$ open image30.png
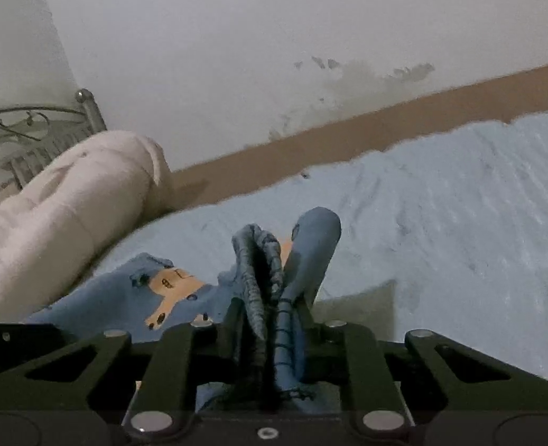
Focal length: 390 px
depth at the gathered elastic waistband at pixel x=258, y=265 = 0.15 m
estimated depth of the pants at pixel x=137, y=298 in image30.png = 0.25 m
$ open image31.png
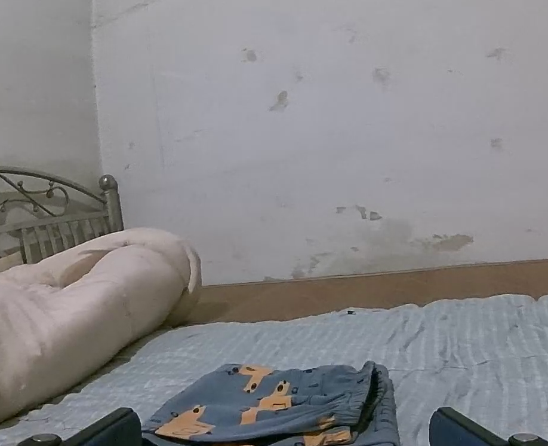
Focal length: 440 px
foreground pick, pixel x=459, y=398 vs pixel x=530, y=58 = Pixel x=459, y=398
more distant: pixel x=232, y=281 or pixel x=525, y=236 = Pixel x=232, y=281
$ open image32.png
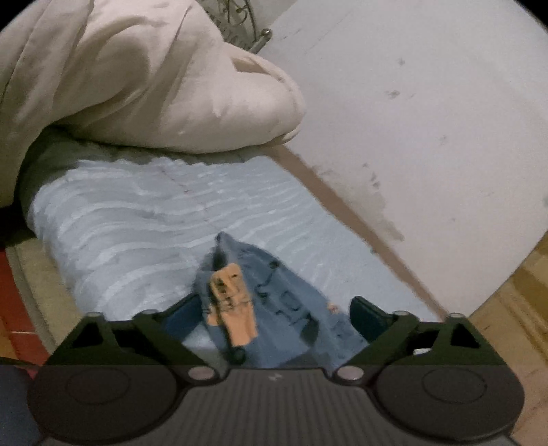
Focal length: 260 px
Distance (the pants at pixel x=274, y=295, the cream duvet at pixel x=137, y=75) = 0.20 m
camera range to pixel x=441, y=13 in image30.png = 1.10 m
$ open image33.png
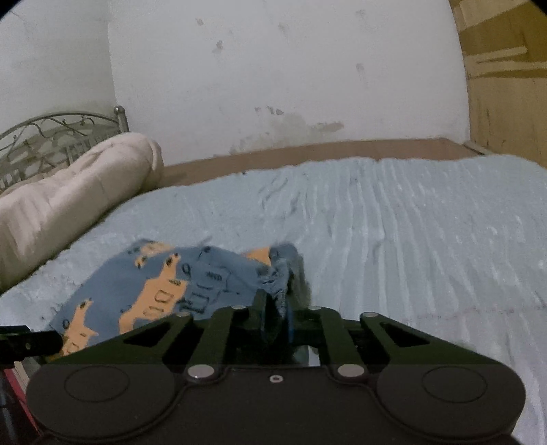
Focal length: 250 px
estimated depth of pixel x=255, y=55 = 1.17 m
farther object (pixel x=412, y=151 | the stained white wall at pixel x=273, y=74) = The stained white wall at pixel x=273, y=74
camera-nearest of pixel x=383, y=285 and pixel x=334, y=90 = Pixel x=383, y=285
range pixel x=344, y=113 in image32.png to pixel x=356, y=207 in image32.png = 0.57 m
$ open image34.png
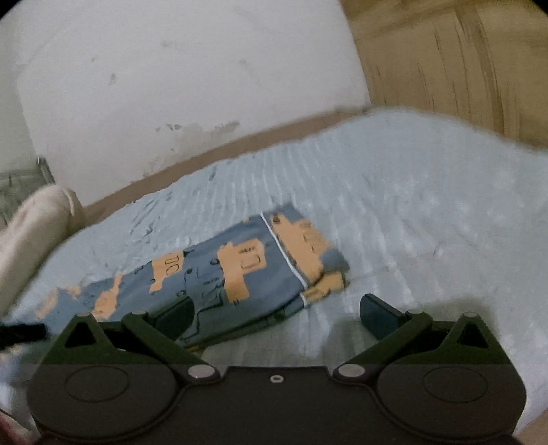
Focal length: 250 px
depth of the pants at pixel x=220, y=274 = 0.22 m
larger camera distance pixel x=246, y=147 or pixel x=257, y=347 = Pixel x=246, y=147
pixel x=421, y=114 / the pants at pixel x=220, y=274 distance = 0.51 m
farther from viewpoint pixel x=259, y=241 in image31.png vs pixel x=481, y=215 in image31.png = Pixel x=259, y=241 in image31.png
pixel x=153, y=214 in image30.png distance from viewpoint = 1.01 m
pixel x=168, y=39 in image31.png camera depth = 1.92 m
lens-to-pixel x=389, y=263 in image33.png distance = 0.22 m
